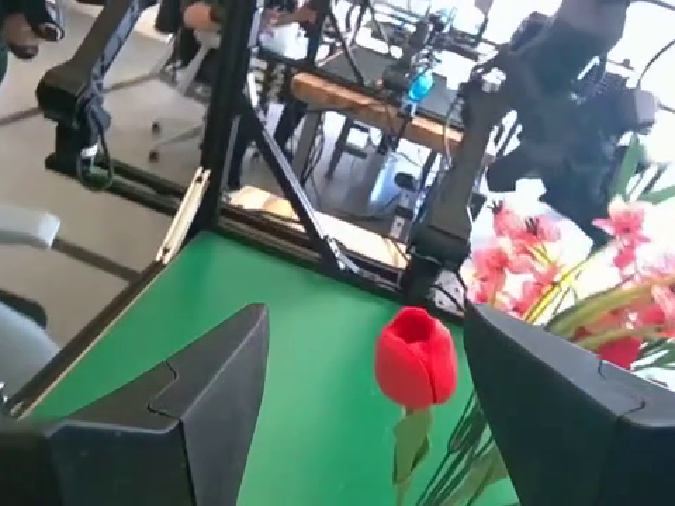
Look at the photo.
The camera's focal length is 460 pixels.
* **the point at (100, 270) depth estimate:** 1.75 m
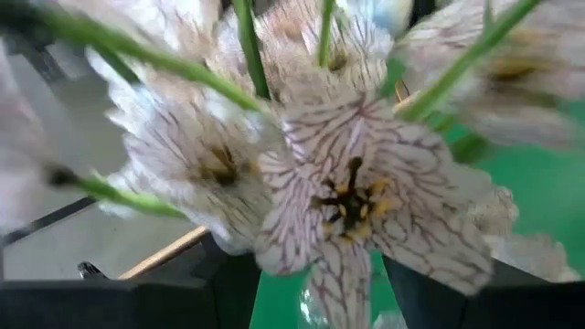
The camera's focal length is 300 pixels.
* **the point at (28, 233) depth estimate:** 1.36 m
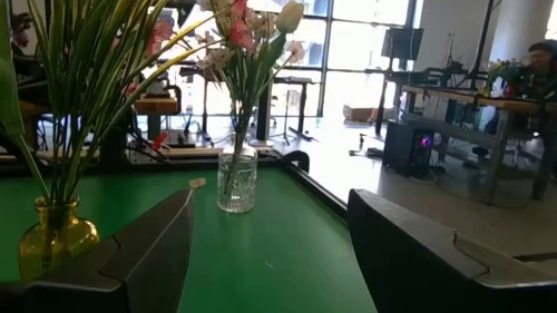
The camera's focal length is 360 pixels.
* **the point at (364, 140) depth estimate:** 4.62 m
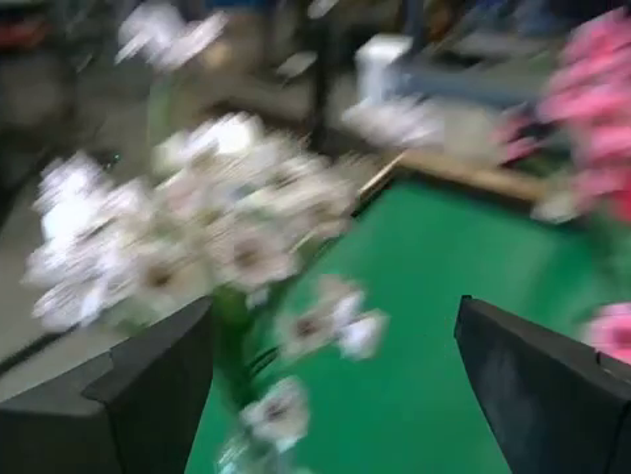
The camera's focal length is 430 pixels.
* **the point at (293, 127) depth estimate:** 3.25 m
